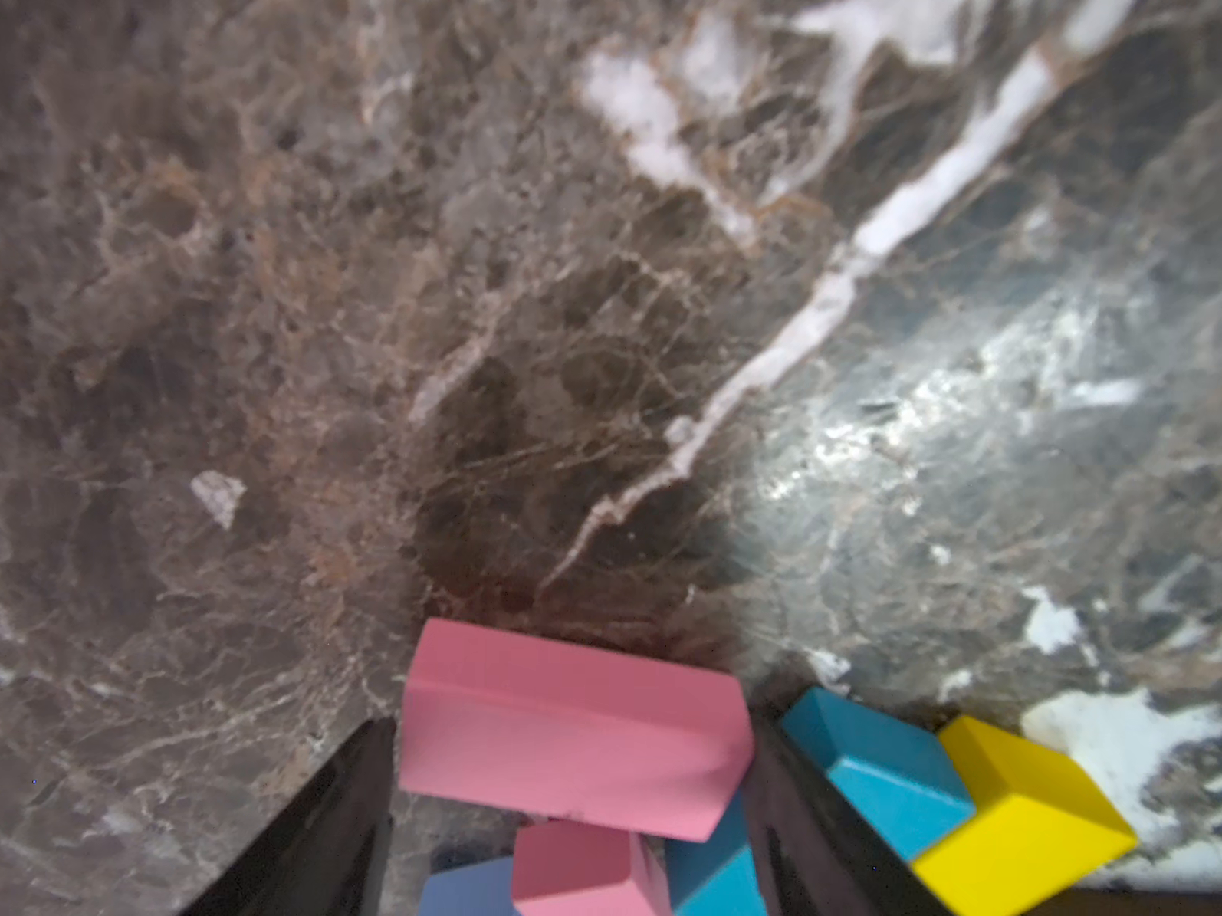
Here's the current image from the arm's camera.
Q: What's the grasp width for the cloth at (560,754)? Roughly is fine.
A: This photo doesn't show any cloth.
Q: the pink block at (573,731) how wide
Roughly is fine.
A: 32 millimeters
